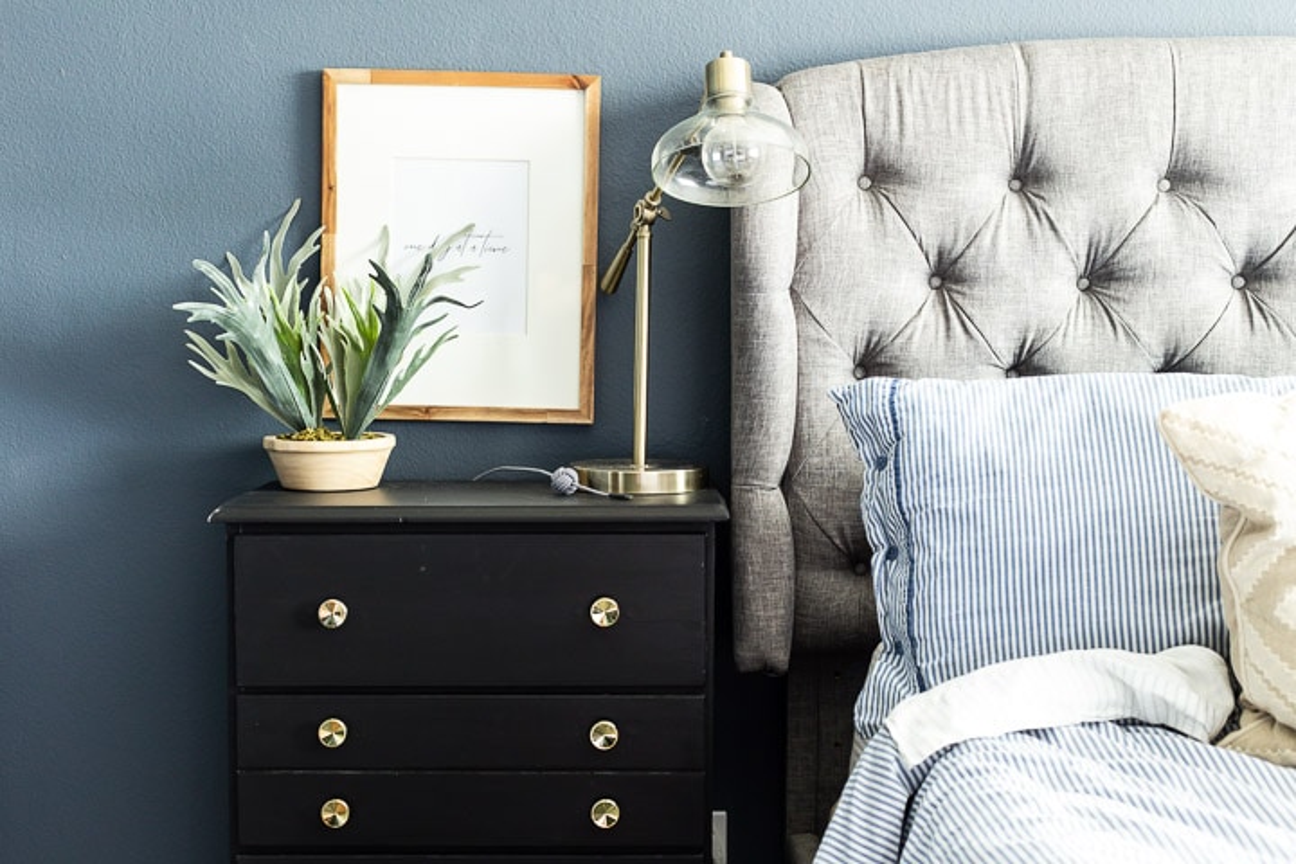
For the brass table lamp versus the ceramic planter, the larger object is the brass table lamp.
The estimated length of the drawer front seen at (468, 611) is 0.6 meters.
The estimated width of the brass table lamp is 0.2 meters.
